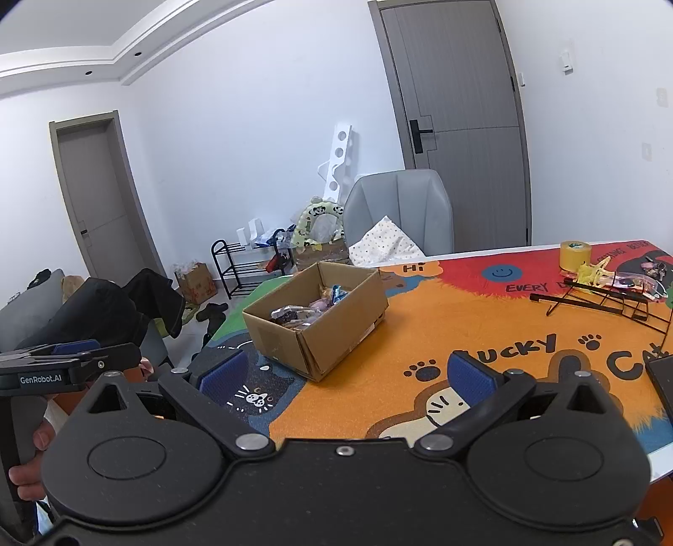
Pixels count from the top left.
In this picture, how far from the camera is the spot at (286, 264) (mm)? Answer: 2484mm.
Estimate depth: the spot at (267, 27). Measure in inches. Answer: 69.2in.
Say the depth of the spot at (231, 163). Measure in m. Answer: 2.320m.
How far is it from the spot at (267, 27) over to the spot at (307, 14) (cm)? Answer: 32.4cm.
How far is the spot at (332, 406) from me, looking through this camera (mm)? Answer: 419mm.
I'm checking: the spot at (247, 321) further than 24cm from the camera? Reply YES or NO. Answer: YES.
